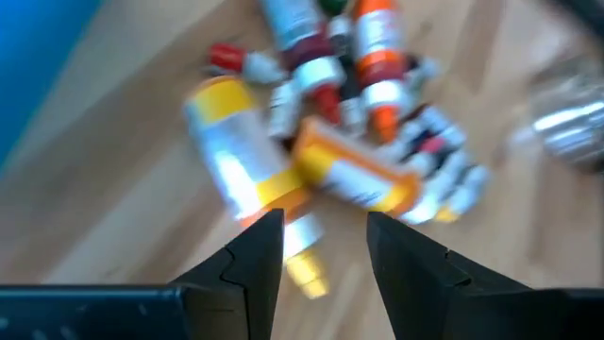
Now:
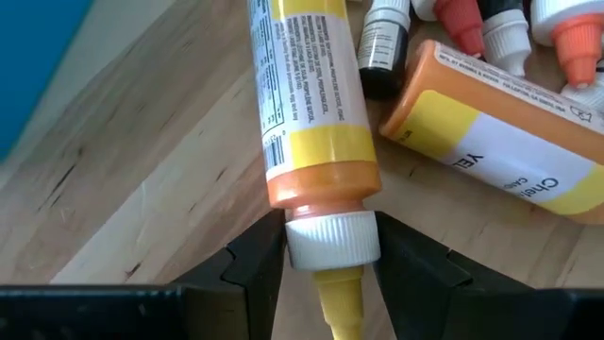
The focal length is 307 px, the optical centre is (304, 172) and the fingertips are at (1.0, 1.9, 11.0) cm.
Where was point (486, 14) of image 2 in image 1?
[340, 99]
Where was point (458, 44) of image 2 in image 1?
[326, 115]
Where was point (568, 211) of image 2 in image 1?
[385, 209]
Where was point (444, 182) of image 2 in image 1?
[321, 200]
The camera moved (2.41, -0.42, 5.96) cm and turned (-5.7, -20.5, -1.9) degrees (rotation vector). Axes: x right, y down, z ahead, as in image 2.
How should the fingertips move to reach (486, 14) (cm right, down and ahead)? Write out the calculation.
Match in image 1: (340, 99)
Lens distortion: small
Without the rotation = (340, 99) rotated by (5.7, 20.5, 1.9) degrees = (469, 58)
Disparity in y = 58 - 14 = 44 px
Pixels from centre = 58 - 172 = -114 px
Depth = (focal length * move down - pixels from centre * move ahead) / disparity = (307 * (-0.42) - (-114) * 5.96) / 44 = (-128.94 - (-679.44)) / 44 = 550.5 / 44 = 12.5 cm
Right of the camera = (x - centre x) * depth / focal length = (486 - 304) * 12.5 / 307 = 7.4 cm
Down from the camera = (y - centre y) * depth / focal length = (14 - 172) * 12.5 / 307 = -6.4 cm
Offset = (right, down, depth) - fingertips = (7.4, -6.4, 12.5) - (1.0, 1.9, 11.0) = (6.4, -8.3, 1.5) cm
Would the fingertips close on that exact spot? no
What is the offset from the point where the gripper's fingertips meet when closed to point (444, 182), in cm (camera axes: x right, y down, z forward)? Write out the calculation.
Match in image 1: (321, 200)
Lens distortion: small, but the parallax is too slight for a reliable depth
Depth ≈ 11.7 cm
Right of the camera = (x - centre x) * depth / focal length = (444 - 304) * 11.7 / 307 = 5.3 cm
Down from the camera = (y - centre y) * depth / focal length = (182 - 172) * 11.7 / 307 = 0.4 cm
Offset = (right, down, depth) - fingertips = (5.3, 0.4, 11.7) - (1.0, 1.9, 11.0) = (4.3, -1.5, 0.7) cm
Would the fingertips close on that exact spot? maybe
